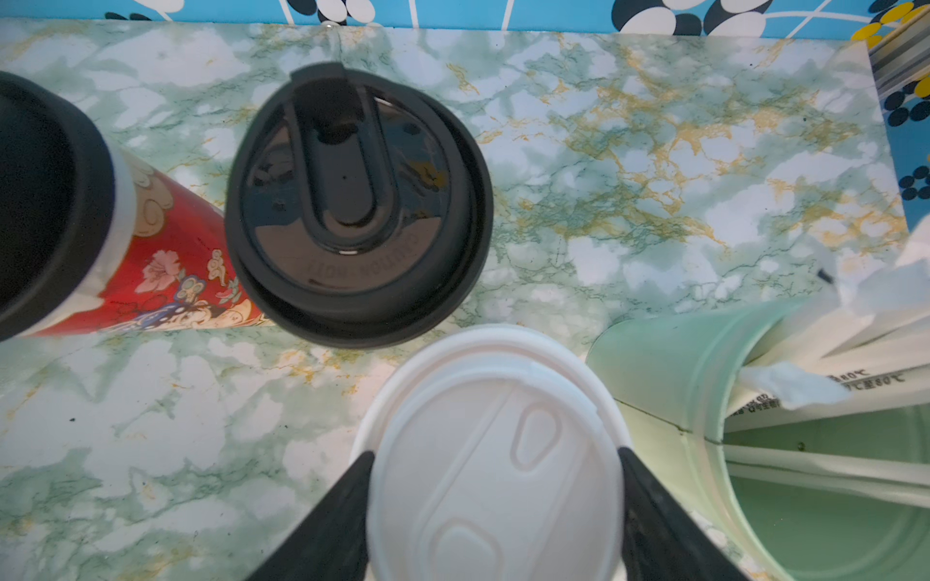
[request] For someone behind the camera facing the same way, is the green straw cup at (679,383) on their left-hand side?
A) no
B) yes
[reply] A)
[request] A hand sweeping in sideways from the right side of the frame would come level with which one first, the black-lidded cup at (352,202) or the green straw cup at (679,383)?
A) the black-lidded cup
B) the green straw cup
[reply] B)
[request] Does the green straw cup at (679,383) fall short of being as far from the camera as the black-lidded cup at (352,202)?
A) yes
B) no
[reply] B)
